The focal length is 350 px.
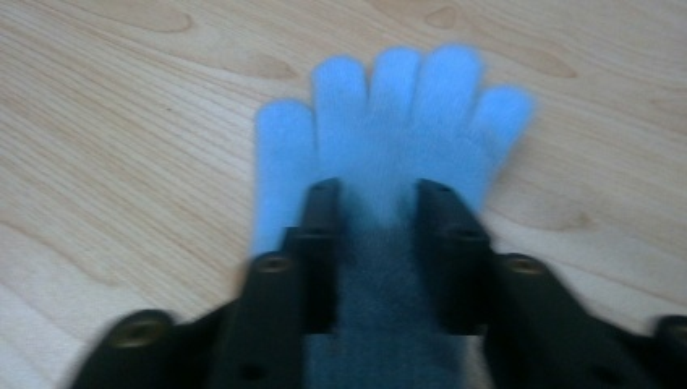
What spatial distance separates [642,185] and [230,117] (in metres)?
0.15

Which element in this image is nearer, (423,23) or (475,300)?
(475,300)

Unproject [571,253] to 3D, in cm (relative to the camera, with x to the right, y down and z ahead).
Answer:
(7.3, 1.9, 11.2)

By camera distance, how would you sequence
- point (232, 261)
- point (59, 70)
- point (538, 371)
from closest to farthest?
point (538, 371)
point (232, 261)
point (59, 70)

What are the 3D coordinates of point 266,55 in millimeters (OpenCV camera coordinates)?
(-30, -55, 140)

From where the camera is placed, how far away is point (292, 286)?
0.210 feet

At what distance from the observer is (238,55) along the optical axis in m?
0.14

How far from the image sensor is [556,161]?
0.12 m

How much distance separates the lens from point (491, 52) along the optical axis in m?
0.14

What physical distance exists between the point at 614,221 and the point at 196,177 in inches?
5.56

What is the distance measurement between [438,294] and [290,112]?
0.07 m

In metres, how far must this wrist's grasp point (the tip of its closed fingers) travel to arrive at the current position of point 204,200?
0.06

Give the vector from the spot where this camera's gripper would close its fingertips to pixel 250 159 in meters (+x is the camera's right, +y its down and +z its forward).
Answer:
(-0.039, -0.018, 0.002)

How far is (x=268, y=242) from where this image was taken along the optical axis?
95mm

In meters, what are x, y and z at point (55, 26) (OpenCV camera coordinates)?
(-0.118, -0.069, 0.144)

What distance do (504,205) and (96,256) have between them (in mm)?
132

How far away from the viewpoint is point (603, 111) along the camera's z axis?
0.13 meters

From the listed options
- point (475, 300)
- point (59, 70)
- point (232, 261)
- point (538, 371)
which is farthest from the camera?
point (59, 70)

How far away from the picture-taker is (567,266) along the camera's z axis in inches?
4.36

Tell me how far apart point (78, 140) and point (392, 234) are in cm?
11.6

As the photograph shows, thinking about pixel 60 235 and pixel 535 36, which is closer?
pixel 60 235

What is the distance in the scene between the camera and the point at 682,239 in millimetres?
115

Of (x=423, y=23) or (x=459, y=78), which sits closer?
(x=459, y=78)

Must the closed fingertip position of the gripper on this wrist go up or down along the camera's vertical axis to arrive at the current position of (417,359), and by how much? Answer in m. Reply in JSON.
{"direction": "down", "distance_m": 0.032}

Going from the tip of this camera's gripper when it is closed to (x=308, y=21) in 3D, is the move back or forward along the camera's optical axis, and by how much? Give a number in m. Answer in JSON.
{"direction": "forward", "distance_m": 0.035}

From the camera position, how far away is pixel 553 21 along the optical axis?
15.0cm
